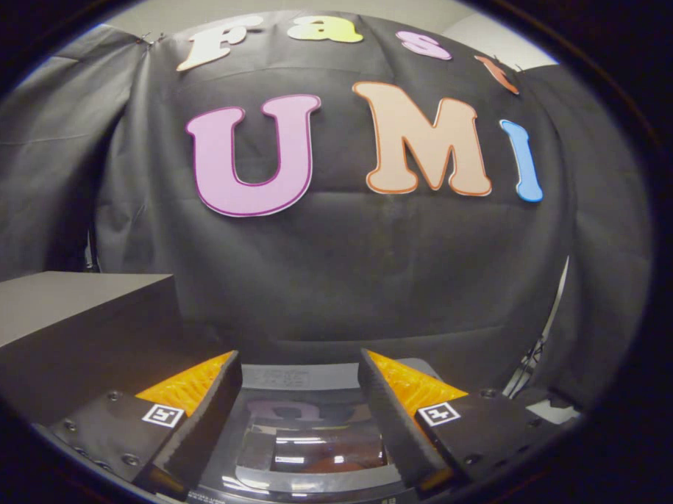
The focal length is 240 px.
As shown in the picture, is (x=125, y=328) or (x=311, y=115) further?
(x=311, y=115)

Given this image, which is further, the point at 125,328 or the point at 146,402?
the point at 125,328

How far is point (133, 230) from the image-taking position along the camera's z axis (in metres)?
0.429

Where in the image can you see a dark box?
[73,332]

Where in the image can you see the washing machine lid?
(308, 446)

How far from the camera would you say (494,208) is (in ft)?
1.588

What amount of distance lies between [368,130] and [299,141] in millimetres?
142

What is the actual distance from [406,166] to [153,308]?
494 mm

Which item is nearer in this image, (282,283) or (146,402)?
(146,402)

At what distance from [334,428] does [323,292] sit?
0.300 metres

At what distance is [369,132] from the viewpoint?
42.8cm

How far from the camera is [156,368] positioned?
0.183 metres

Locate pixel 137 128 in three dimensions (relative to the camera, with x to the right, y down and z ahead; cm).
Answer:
(-50.5, -39.0, 38.4)

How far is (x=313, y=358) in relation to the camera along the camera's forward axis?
0.497 m

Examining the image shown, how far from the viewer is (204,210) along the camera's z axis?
0.438 meters

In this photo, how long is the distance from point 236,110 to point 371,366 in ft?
1.871

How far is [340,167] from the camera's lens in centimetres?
43.6

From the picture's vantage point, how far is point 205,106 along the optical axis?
0.404 meters

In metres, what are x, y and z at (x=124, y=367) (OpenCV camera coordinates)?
(-0.189, 0.122, 0.128)
